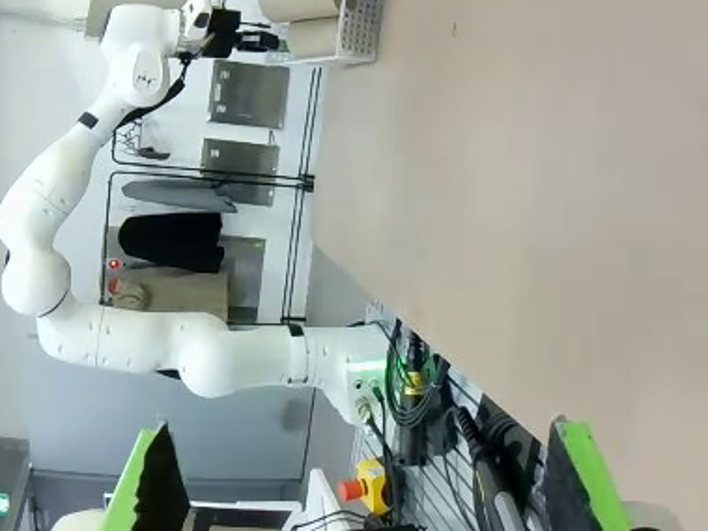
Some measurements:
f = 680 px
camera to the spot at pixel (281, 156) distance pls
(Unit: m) The spot at pixel (281, 156) appears at a camera distance of 4.479 metres.
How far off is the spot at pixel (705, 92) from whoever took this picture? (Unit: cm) The distance from the camera to the spot at pixel (705, 92) is 37.6 centimetres.
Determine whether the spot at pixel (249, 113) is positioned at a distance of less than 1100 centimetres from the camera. Yes
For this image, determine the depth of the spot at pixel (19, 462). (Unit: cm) Looking through the camera, the spot at pixel (19, 462) is about 397.3 centimetres away.
